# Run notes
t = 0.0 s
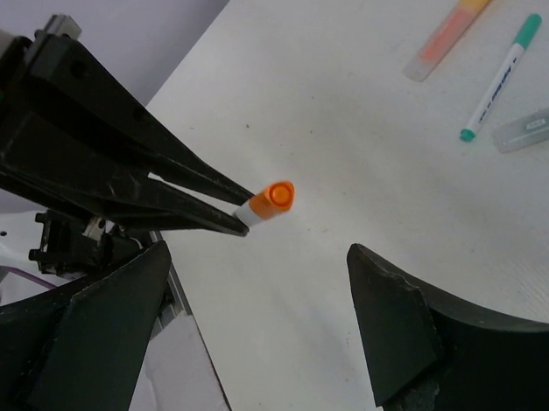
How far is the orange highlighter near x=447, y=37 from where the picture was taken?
The camera's distance to the orange highlighter near x=447, y=37 comes out to 337 mm.
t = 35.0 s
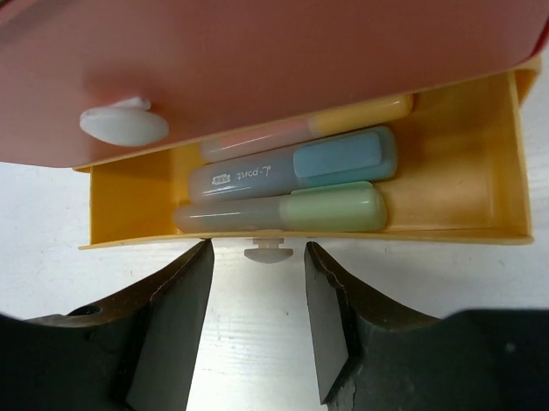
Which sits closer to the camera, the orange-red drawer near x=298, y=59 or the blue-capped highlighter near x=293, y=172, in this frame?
Between the orange-red drawer near x=298, y=59 and the blue-capped highlighter near x=293, y=172, the one more in the foreground is the orange-red drawer.
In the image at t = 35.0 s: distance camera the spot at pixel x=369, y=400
The depth of the spot at pixel x=369, y=400 is 63 mm.
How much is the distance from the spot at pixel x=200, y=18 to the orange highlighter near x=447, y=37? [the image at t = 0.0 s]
The 3D distance between the spot at pixel x=200, y=18 and the orange highlighter near x=447, y=37 comes to 470 mm.
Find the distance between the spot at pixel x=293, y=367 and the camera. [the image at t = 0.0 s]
The distance from the camera to the spot at pixel x=293, y=367 is 341 mm.
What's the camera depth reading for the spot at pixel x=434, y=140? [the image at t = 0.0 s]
Relative to the camera, the spot at pixel x=434, y=140 sits at a depth of 328 mm.
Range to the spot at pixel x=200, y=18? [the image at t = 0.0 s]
Relative to the camera, the spot at pixel x=200, y=18 sits at a depth of 641 mm.
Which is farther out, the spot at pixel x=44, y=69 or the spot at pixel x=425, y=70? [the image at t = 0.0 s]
Between the spot at pixel x=44, y=69 and the spot at pixel x=425, y=70, the greater distance from the camera belongs to the spot at pixel x=425, y=70.
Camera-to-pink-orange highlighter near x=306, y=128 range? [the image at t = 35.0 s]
Looking through the camera, the pink-orange highlighter near x=306, y=128 is about 152 mm away.
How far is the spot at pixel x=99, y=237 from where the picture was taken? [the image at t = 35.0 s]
From the lens, the spot at pixel x=99, y=237 is about 174 mm away.
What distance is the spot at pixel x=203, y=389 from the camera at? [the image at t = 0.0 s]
The depth of the spot at pixel x=203, y=389 is 394 mm.
